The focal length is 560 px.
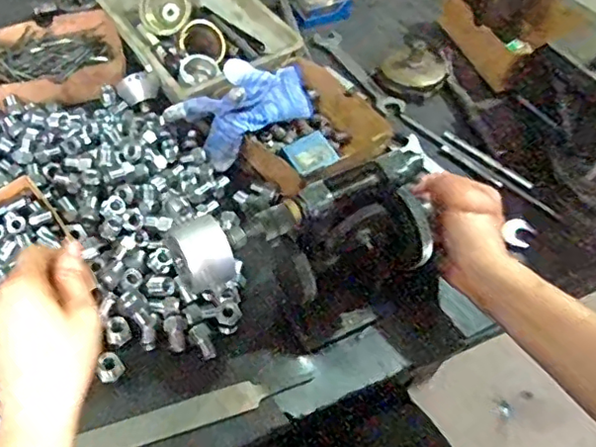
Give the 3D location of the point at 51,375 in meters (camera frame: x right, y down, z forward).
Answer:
(-0.138, 0.086, 0.294)

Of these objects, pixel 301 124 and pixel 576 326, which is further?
pixel 301 124

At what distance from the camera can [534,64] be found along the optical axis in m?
0.66

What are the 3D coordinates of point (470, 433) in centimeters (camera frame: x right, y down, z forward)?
(30.2, 38.5, 112.1)

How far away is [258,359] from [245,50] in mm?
400

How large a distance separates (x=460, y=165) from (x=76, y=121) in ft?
1.44

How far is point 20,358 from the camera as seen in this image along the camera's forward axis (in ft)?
0.95

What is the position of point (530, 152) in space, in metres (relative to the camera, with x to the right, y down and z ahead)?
(0.242, -0.077, 0.676)

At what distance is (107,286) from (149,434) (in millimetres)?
134

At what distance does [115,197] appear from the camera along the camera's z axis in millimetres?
542

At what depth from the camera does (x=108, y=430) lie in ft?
1.49

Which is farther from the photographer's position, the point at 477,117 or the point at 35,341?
the point at 477,117

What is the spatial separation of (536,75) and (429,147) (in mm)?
126

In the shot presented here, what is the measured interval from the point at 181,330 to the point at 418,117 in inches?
15.63

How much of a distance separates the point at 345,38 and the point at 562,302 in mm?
449

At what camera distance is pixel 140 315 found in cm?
48.5

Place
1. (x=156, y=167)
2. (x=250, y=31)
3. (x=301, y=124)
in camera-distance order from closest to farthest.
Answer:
(x=156, y=167), (x=301, y=124), (x=250, y=31)

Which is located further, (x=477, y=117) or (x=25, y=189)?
(x=477, y=117)

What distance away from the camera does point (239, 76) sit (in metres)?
0.61

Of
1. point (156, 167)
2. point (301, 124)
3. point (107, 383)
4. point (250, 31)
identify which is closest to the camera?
point (107, 383)

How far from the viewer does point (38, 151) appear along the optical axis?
57.7 cm

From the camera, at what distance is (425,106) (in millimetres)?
719

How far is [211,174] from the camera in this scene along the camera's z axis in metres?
0.61
